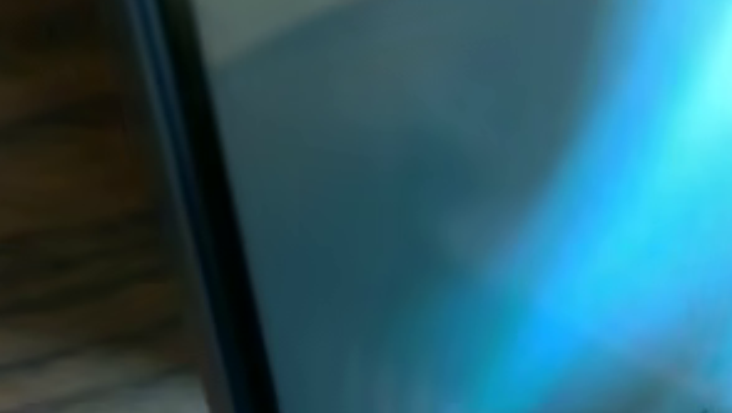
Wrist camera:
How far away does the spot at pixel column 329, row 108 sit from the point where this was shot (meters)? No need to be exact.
0.07 m
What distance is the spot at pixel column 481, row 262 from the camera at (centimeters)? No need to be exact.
7 cm
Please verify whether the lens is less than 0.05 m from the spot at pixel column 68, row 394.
no
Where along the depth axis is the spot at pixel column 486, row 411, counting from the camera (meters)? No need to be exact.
0.08 m
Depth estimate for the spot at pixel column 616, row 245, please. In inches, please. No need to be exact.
3 in
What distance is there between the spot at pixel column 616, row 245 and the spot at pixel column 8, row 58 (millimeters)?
56 mm
